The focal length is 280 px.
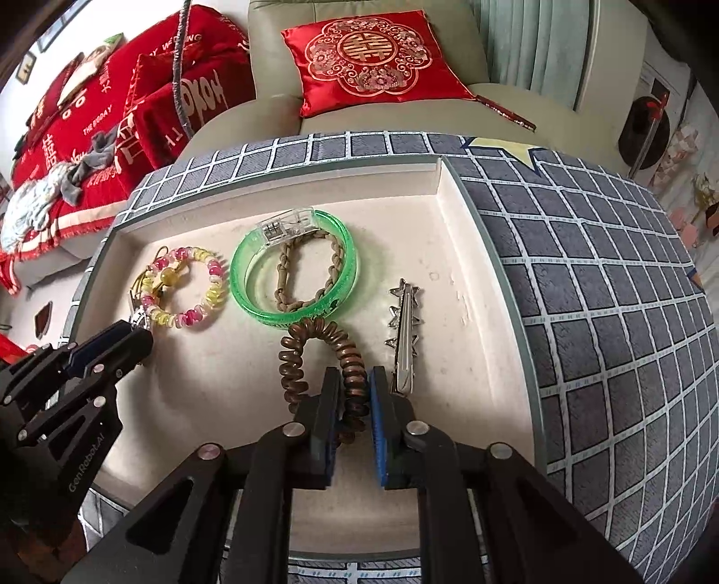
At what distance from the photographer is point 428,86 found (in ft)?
1.540

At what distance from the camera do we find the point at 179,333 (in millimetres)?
153

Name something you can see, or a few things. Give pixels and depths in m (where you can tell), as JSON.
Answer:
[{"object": "silver star hair clip", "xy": [405, 333], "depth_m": 0.137}, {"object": "pale green armchair", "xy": [270, 59]}, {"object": "tan braided cord", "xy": [306, 274]}, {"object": "white grid", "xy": [584, 315], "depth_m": 0.134}, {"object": "brown coil hair tie", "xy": [315, 355]}, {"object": "clear clasp block", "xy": [286, 227]}]

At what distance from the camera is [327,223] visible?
0.161 meters

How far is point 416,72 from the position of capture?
457 millimetres

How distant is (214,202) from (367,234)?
0.388 feet

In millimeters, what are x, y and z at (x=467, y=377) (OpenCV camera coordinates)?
(57, 35, 127)

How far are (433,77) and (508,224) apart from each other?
1.862 feet

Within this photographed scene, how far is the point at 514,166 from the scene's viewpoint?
0.207 meters

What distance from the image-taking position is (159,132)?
46.7cm

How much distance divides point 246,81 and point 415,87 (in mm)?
791

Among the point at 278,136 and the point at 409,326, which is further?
the point at 278,136

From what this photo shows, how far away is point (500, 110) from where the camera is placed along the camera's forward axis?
0.411 m

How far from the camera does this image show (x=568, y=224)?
170mm

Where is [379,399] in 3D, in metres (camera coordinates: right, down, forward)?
(0.009, 0.031, 0.090)

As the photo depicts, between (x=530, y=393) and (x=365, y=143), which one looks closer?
(x=530, y=393)

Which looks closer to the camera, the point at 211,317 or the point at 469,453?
the point at 469,453

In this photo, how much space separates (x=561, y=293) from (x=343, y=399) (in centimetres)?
15.2
